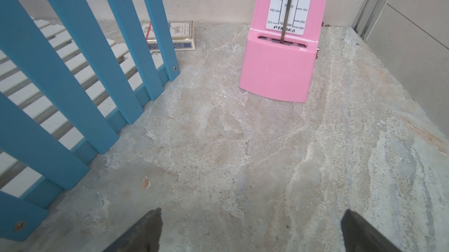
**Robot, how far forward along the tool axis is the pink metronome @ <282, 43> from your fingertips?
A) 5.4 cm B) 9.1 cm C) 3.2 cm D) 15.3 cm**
D

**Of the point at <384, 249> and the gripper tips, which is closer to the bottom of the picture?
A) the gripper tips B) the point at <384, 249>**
B

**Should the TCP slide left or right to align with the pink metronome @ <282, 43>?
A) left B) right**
B

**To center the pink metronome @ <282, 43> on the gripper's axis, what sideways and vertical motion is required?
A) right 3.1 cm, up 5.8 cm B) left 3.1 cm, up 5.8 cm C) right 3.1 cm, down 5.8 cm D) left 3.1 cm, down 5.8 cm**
A

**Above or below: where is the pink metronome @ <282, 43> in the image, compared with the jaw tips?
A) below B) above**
B

